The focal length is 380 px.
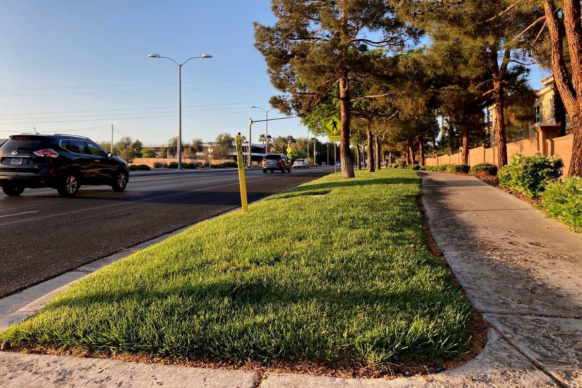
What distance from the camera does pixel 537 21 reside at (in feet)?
34.2

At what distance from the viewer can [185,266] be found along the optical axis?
391 centimetres

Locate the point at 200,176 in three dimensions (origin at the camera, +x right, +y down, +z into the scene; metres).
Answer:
(-6.12, -1.16, 25.77)

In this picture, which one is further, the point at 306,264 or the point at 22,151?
the point at 22,151

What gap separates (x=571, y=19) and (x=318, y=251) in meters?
8.89

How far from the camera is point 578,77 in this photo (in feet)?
28.3

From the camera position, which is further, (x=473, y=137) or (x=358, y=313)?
(x=473, y=137)

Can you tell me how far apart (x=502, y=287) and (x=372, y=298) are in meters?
1.49

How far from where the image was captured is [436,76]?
1955cm

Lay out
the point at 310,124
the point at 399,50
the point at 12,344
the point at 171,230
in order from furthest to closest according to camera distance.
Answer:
the point at 310,124, the point at 399,50, the point at 171,230, the point at 12,344

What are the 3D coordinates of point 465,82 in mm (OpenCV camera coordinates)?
(9921, -6343, 21609)

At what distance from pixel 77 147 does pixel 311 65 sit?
28.3 feet

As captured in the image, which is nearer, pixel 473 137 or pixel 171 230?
pixel 171 230

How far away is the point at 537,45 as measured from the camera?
12.8m

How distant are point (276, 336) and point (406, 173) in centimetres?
2091

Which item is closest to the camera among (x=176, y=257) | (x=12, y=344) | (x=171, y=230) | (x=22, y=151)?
(x=12, y=344)

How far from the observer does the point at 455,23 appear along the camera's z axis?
1155 centimetres

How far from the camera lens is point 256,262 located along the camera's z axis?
3.99m

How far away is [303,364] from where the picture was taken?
7.61ft

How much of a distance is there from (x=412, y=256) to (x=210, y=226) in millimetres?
3387

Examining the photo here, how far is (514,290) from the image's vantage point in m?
3.55

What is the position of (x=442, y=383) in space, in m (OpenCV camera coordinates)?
(0.85, 1.07, 2.14)

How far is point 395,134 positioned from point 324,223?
31.8m
